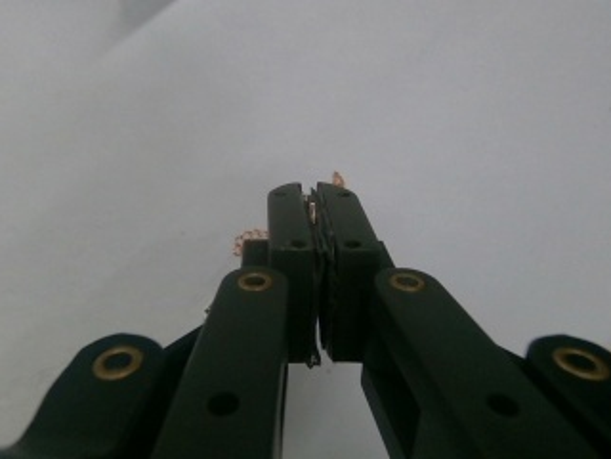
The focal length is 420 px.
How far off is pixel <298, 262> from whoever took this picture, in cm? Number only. 8.6
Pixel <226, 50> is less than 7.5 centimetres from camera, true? No
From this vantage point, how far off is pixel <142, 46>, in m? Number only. 0.160
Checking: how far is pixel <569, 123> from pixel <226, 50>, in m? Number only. 0.142
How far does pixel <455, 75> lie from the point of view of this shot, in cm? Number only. 17.4
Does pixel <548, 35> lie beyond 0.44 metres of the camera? No
